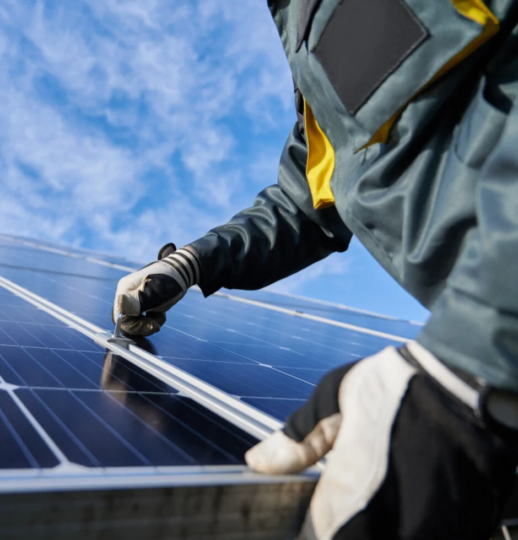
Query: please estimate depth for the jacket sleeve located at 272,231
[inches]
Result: 57 in, roughly.
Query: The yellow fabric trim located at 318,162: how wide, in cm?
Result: About 4 cm across.
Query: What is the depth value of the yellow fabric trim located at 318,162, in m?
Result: About 1.27 m from the camera.
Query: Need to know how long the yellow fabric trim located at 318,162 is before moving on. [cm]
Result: Somewhere around 15 cm.
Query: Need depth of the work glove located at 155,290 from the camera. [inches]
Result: The work glove located at 155,290 sits about 55 in away.
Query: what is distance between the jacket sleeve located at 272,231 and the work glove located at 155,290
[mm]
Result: I'd say 211 mm.
